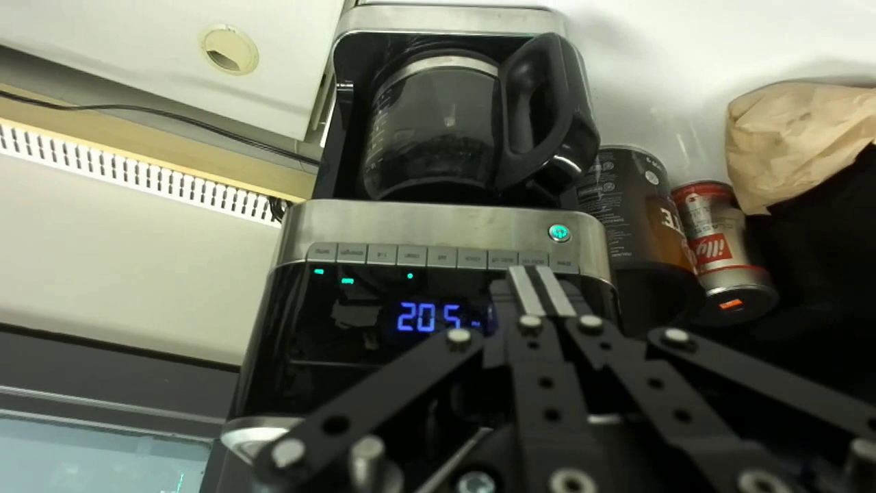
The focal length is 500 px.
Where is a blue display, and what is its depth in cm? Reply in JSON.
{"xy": [421, 315], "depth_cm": 25.3}
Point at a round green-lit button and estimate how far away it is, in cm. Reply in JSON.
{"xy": [558, 233], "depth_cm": 27.1}
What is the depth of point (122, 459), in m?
0.549
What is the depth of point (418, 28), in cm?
39.2
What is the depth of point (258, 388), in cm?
23.5
